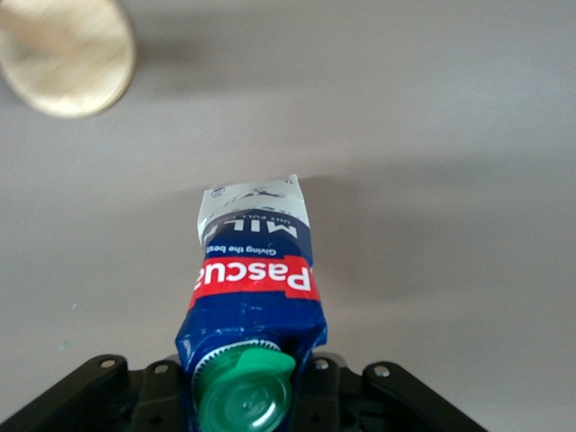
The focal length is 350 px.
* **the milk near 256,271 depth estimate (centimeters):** 13
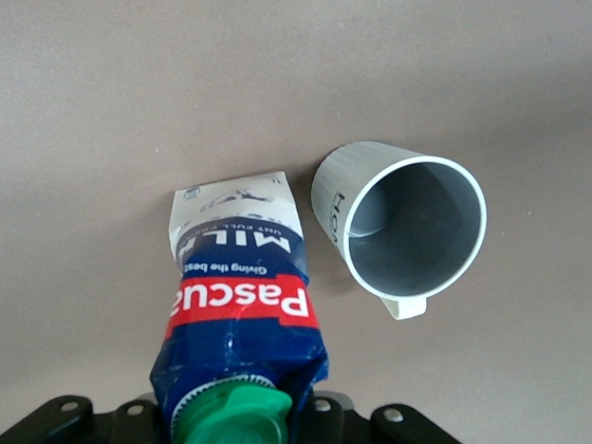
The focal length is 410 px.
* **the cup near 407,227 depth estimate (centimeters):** 30
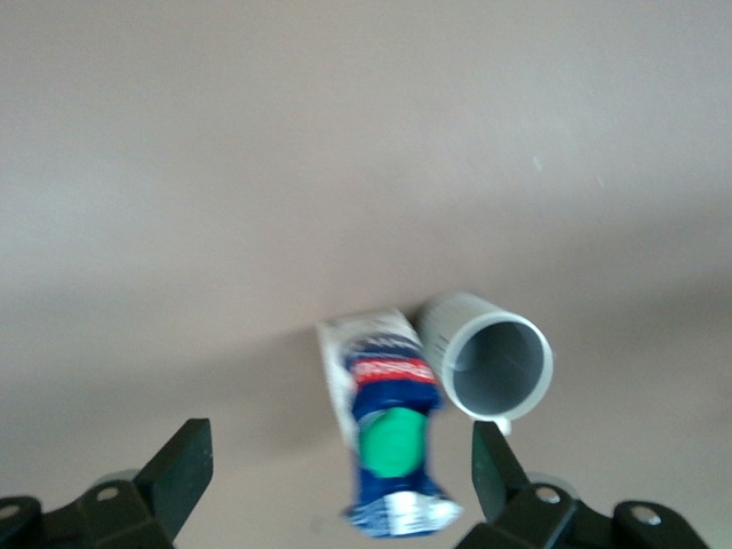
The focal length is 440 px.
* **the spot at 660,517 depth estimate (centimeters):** 9
